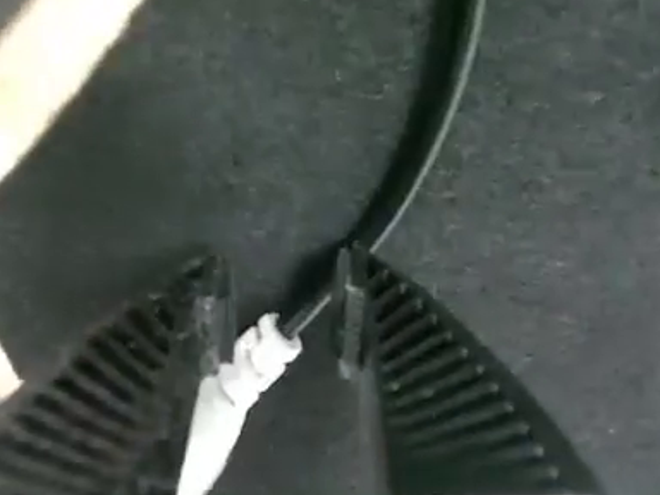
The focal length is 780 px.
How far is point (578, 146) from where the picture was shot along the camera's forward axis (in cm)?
11.7

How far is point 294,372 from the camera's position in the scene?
0.143 metres

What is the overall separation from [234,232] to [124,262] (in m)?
0.020

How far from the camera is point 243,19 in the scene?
4.16 inches

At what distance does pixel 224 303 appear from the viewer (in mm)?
126

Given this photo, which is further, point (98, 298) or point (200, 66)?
point (98, 298)

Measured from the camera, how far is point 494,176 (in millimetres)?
120

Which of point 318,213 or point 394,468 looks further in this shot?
point 318,213

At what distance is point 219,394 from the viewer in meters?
0.132

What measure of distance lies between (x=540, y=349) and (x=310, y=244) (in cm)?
4.5

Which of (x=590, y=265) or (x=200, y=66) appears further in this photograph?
(x=590, y=265)

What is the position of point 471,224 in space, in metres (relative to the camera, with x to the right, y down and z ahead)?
(0.022, -0.004, 0.125)

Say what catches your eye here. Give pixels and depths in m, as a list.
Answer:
- plug [232,401]: 0.134 m

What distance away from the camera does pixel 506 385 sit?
102mm

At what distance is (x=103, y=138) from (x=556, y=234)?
0.237ft

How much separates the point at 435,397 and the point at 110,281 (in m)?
0.061

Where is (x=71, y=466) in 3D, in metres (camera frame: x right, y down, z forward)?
(-0.029, 0.025, 0.089)

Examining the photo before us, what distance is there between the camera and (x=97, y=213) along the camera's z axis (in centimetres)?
12.4
